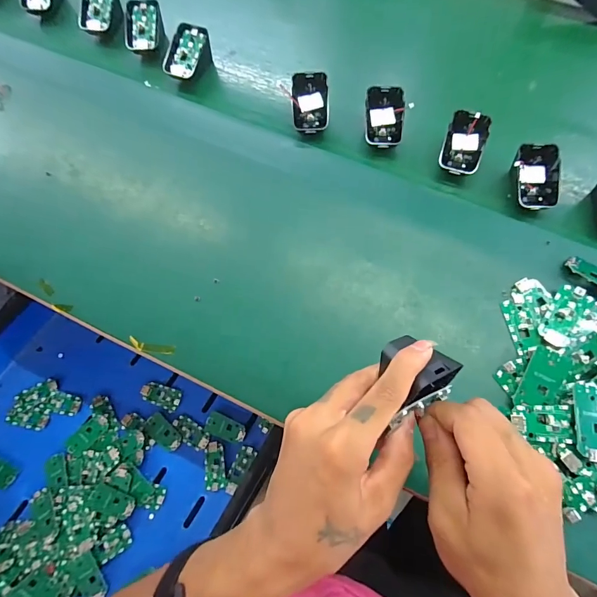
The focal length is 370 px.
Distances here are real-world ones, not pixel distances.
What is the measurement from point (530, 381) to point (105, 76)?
64.2 cm

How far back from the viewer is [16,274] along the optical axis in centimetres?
42.4

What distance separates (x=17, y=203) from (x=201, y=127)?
0.748 feet

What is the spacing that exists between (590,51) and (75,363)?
93.2cm

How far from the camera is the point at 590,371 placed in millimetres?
316

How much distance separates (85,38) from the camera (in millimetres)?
572

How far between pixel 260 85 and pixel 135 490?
587mm

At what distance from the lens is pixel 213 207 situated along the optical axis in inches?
16.84

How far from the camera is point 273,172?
439 millimetres

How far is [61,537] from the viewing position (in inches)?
20.36

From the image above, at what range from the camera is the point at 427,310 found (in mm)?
361

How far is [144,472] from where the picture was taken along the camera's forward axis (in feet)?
1.79

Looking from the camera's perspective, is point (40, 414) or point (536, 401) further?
point (40, 414)

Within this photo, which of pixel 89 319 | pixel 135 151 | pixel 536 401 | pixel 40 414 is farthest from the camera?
pixel 40 414

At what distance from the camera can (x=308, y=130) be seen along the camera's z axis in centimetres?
44.9

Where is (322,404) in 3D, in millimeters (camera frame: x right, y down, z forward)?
(15, 63, 215)

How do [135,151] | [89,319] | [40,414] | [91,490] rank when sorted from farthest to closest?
[40,414] → [91,490] → [135,151] → [89,319]

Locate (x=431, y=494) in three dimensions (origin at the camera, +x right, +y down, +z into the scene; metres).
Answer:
(0.079, 0.116, 0.209)

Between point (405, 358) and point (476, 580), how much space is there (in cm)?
12.0

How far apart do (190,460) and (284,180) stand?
415 millimetres

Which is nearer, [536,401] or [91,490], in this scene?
[536,401]

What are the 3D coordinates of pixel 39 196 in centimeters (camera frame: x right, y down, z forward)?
(-29.4, -11.6, 44.6)

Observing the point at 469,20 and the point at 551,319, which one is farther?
the point at 469,20
